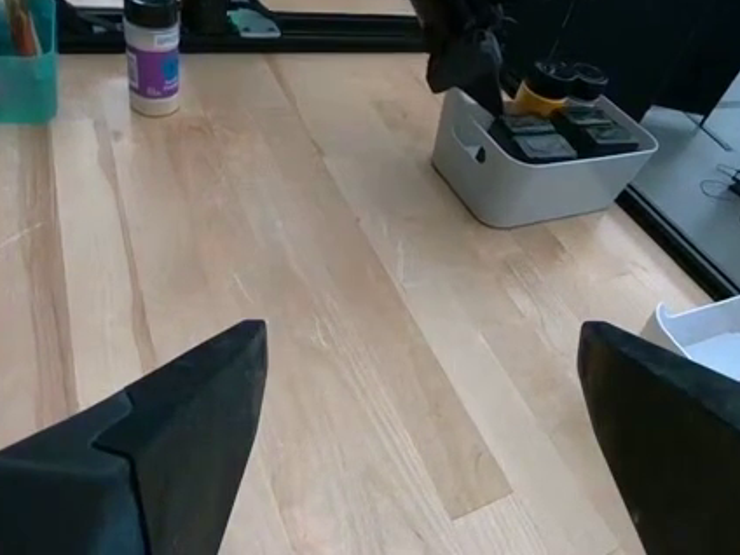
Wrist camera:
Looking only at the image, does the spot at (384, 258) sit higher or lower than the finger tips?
Higher
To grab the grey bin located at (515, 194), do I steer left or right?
Right
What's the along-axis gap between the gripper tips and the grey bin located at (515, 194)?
39.7 cm
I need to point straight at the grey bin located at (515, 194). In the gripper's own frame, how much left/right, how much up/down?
11.8 cm right, 8.1 cm down
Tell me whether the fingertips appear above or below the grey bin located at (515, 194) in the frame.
Below
